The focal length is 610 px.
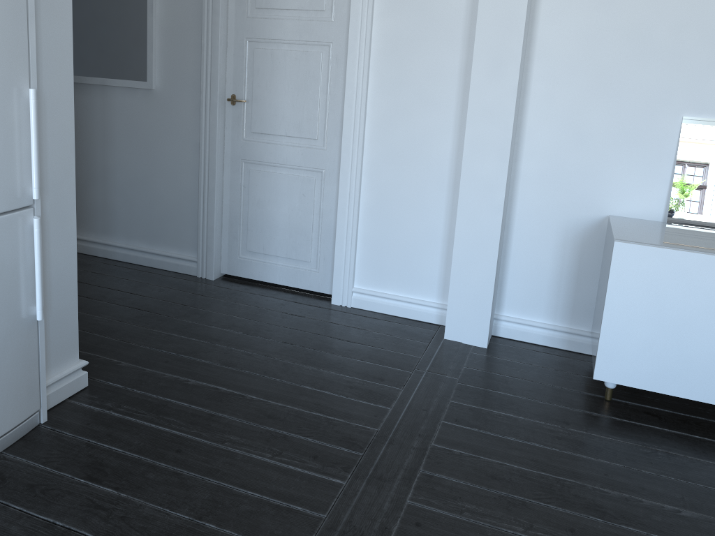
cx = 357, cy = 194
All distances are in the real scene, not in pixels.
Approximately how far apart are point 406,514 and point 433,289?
5.21 ft

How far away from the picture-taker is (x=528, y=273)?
10.5 ft

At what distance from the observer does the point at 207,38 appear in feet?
11.8

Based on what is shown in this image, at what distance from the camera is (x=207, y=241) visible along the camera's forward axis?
150 inches

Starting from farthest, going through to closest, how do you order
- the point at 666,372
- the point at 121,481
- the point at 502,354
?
the point at 502,354, the point at 666,372, the point at 121,481

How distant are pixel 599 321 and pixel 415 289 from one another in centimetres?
104

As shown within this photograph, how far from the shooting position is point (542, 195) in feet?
10.2

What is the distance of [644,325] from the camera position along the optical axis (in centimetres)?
252

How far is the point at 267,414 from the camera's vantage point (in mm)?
2405

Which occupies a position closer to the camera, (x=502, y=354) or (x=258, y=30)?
(x=502, y=354)

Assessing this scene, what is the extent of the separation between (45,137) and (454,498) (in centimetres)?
186

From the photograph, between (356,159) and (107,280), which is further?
(107,280)

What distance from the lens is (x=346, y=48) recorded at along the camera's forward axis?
3402mm

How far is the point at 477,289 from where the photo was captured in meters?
3.11

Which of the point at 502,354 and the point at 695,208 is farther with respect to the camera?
the point at 502,354

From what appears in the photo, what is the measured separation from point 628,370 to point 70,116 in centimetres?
244

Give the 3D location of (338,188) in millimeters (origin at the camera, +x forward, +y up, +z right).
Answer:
(3461, 37, -104)

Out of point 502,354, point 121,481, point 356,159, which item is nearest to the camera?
point 121,481

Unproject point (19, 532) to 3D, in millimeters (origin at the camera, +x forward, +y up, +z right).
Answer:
(1726, -950, -948)

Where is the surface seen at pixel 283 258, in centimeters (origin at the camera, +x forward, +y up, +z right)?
(376, -39, -45)

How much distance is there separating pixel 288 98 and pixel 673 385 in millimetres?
2401

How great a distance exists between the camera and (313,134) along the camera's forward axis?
140 inches

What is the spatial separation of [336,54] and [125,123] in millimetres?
1485
